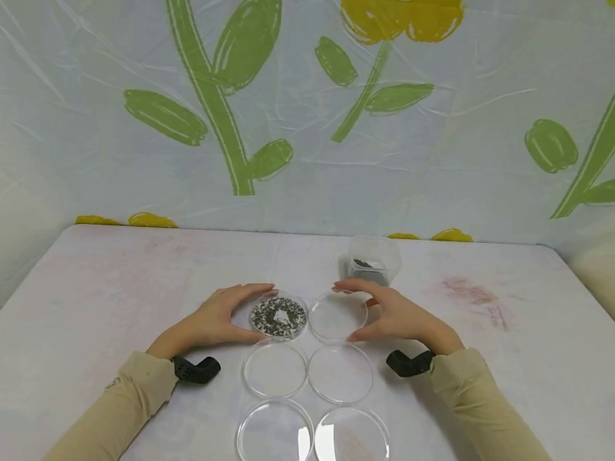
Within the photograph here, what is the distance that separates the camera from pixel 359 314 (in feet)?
1.837

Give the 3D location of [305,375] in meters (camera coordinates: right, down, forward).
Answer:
(-0.003, 0.221, 0.471)

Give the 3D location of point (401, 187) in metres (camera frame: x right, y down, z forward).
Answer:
(0.168, -0.084, 0.603)

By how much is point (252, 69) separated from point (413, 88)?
0.743ft

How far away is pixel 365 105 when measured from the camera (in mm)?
488

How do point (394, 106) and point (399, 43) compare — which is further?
point (394, 106)

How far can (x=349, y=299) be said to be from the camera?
1.883 ft

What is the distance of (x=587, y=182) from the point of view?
59.6 cm

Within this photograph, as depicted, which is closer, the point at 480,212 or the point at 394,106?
the point at 394,106

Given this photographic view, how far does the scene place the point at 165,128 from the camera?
1.677 feet

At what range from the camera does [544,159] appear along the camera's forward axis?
1.874 ft

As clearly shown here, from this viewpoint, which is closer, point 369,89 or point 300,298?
point 369,89

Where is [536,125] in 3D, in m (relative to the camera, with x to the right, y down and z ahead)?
(0.360, -0.181, 0.529)

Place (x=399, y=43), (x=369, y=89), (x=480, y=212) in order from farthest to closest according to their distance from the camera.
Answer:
1. (x=480, y=212)
2. (x=369, y=89)
3. (x=399, y=43)

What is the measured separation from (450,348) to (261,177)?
1.326ft

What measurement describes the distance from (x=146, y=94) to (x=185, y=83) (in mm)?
56

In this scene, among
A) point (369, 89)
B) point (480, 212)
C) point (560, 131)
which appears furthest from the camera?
point (480, 212)

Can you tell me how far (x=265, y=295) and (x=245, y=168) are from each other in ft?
0.780

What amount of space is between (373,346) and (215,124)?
0.441 meters

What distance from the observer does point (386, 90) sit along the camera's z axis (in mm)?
477

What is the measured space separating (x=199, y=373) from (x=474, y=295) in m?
0.477

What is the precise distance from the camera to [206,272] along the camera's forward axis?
0.602 m

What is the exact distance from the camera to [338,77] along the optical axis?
458 mm
